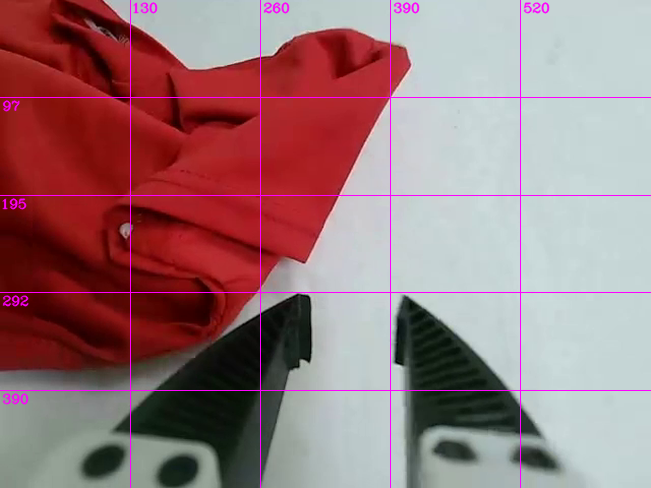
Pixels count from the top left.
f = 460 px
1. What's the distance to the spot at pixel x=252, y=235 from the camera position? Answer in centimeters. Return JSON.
{"estimate_cm": 15.0}
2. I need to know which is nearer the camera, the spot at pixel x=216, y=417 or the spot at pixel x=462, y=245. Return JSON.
{"estimate": "spot at pixel x=216, y=417"}
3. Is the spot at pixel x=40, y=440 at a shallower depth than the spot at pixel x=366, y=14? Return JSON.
{"estimate": true}
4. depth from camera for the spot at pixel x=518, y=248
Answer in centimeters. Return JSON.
{"estimate_cm": 18.9}
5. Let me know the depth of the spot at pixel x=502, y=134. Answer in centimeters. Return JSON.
{"estimate_cm": 21.2}
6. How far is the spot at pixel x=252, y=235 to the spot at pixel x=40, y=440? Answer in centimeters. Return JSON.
{"estimate_cm": 9.8}
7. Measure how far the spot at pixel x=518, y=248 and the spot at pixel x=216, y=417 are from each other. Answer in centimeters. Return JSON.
{"estimate_cm": 14.4}
